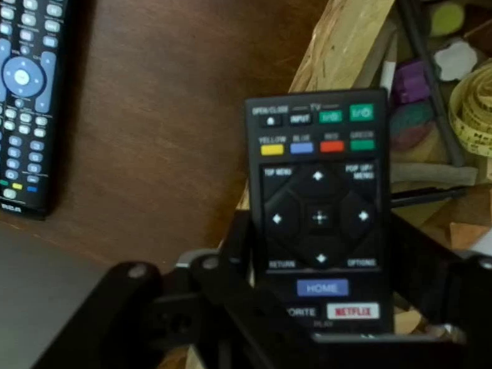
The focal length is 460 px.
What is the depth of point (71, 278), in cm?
39.4
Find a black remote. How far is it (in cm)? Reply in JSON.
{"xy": [319, 180], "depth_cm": 15.2}
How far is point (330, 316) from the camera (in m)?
0.15
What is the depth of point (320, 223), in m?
0.15
